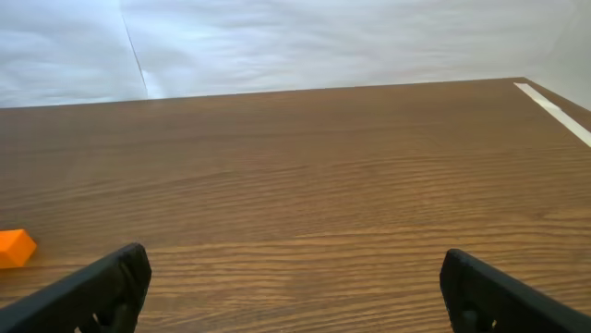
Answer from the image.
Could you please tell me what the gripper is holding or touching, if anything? Nothing, it is empty.
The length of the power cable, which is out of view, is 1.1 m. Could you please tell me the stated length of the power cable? 1.1 m
From where the camera is, is the point at x=247, y=178 the more distant one compared to the orange cube at x=14, y=249? yes
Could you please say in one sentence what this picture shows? A robot gripper's two dark fingers are open above a brown wood-grain tabletop, with an orange block at the left edge and a white backdrop behind.
The point at x=486, y=170 or the point at x=215, y=118, which one's closer? point at x=486, y=170
Find the real distance, not the image one, between the orange cube at x=14, y=249 and the point at x=247, y=178. In cm, please. Number only. 24.6
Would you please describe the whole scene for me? The view looks across a brown wood-grain surface with a white, slightly wrinkled backdrop along the far side. An orange block sits at the left edge, and a pale strip runs along the surface at the upper right. Two dark gripper fingers reach in from the bottom corners, with nothing between them.
What distance is the point at x=160, y=40 from the camera at (cm)? Number only. 54.5
